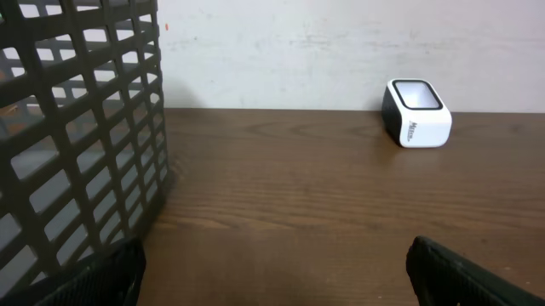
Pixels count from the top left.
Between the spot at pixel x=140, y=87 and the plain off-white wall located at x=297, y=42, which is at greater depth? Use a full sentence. As for the spot at pixel x=140, y=87 and the plain off-white wall located at x=297, y=42, the farther away is the plain off-white wall located at x=297, y=42.
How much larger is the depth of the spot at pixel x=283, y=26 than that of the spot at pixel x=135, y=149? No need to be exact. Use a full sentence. How much farther the spot at pixel x=283, y=26 is than the spot at pixel x=135, y=149 from the camera: 279 mm.
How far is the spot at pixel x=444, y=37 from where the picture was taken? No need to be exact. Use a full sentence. The estimated depth of the spot at pixel x=444, y=37 from the camera is 543 mm.
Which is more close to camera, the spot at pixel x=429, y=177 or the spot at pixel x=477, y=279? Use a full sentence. Between the spot at pixel x=477, y=279 and the spot at pixel x=429, y=177, the nearer to the camera turns out to be the spot at pixel x=477, y=279.
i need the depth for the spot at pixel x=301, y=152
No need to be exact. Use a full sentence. Looking through the camera, the spot at pixel x=301, y=152 is about 467 mm away.
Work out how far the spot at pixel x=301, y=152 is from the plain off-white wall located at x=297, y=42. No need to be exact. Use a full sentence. The spot at pixel x=301, y=152 and the plain off-white wall located at x=297, y=42 sit about 233 mm from each other.
